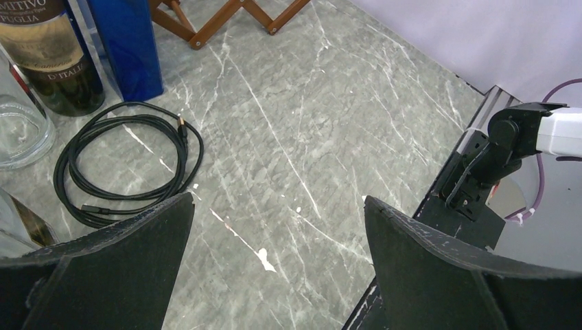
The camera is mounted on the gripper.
<question>How far back from the lens is the bottle seen at (41, 38)? (Unit: cm) Just the number.</question>
<answer>29.7</answer>
<question>The bottle seen at (41, 38), left of the hand or right of it?</question>
<answer>left</answer>
